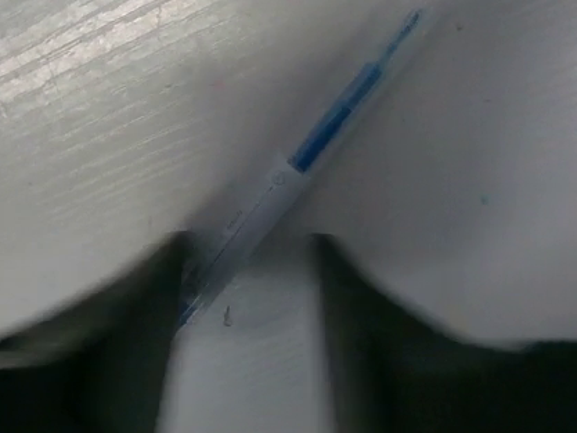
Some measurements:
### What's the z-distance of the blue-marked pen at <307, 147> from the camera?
approximately 137 millimetres

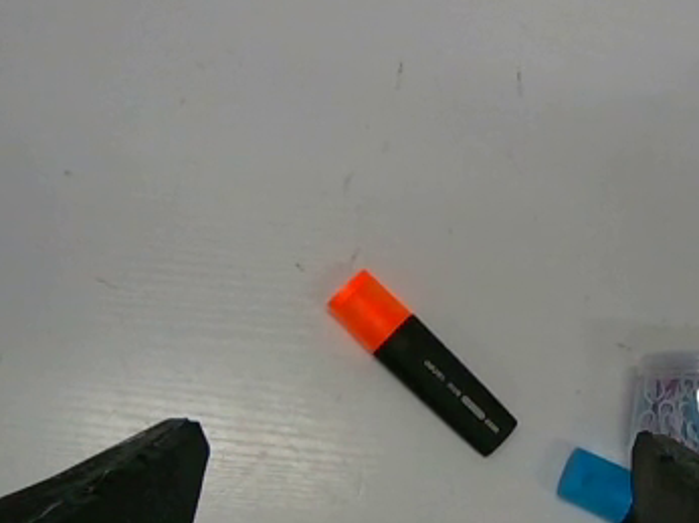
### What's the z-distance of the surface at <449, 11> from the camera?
approximately 436 millimetres

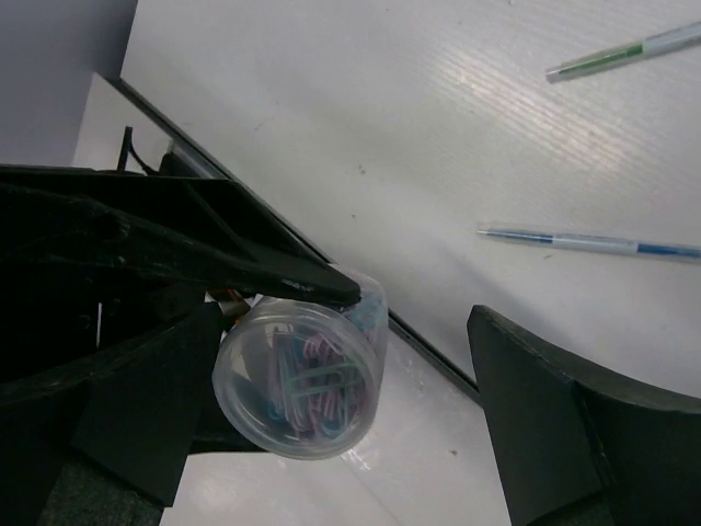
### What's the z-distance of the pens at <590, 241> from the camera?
approximately 274 millimetres

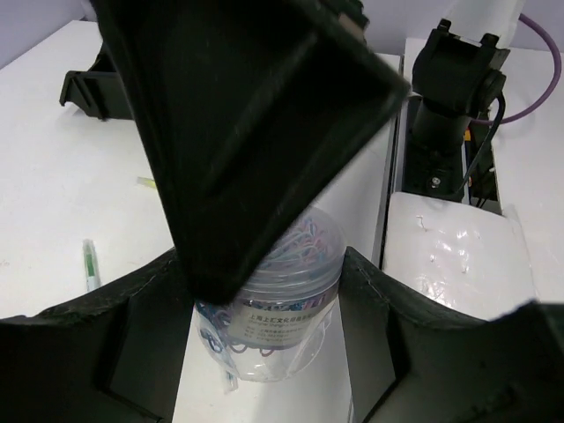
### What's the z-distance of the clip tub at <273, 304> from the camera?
approximately 116 millimetres

